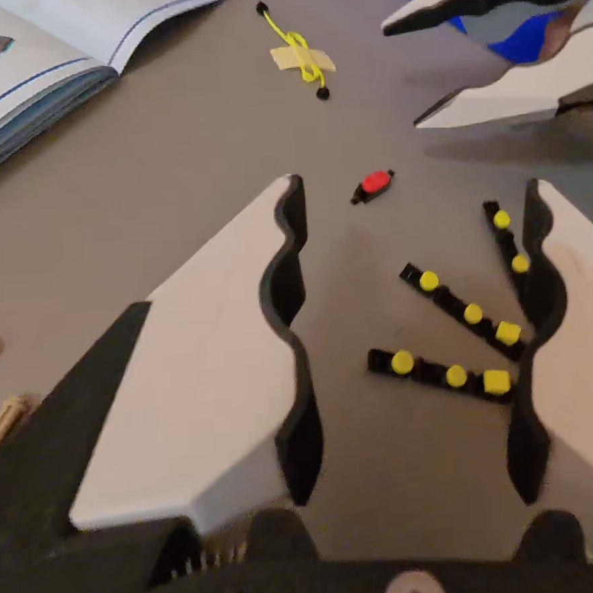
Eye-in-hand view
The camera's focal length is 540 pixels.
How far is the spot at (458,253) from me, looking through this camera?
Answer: 9.9 in.
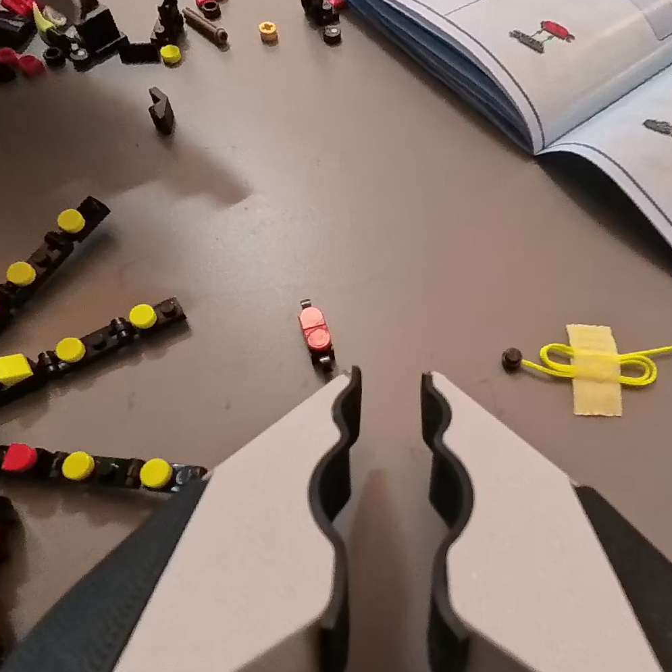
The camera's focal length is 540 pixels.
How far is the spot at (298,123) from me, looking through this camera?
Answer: 9.6 in.
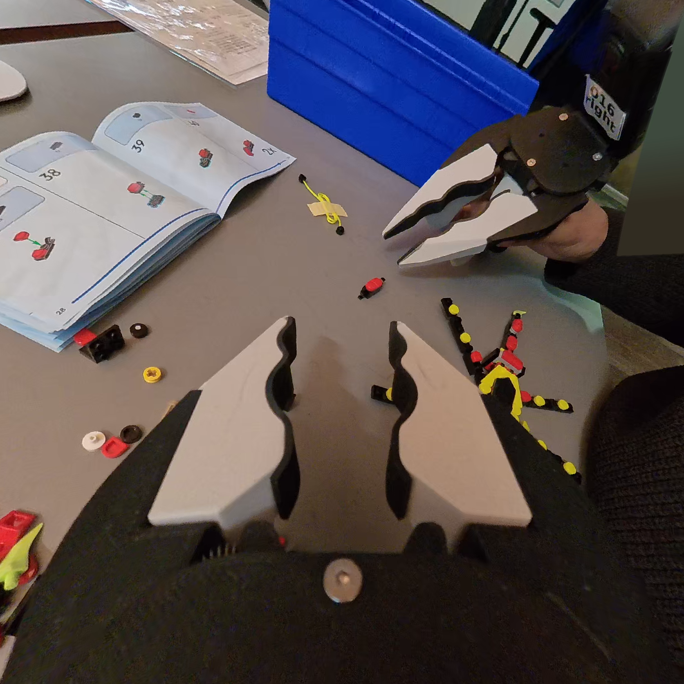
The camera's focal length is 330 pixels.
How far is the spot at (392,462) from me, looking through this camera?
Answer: 3.3 in.
